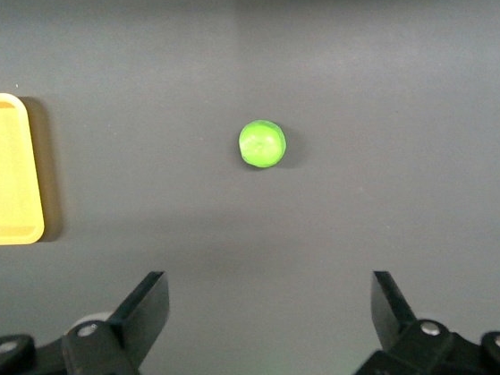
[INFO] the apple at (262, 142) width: 0.075 m.
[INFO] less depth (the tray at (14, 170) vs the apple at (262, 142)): The apple.
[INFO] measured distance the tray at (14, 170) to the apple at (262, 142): 0.462 m.
